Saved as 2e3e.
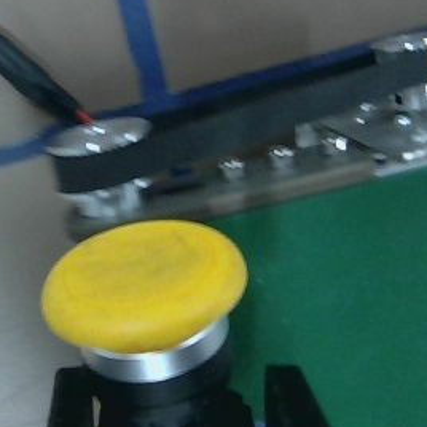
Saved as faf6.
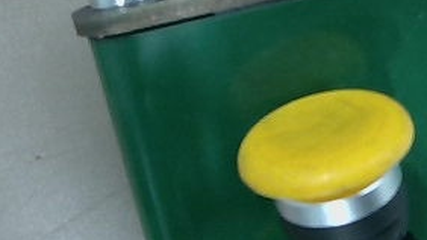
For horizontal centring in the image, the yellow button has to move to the left.
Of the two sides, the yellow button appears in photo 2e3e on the left.
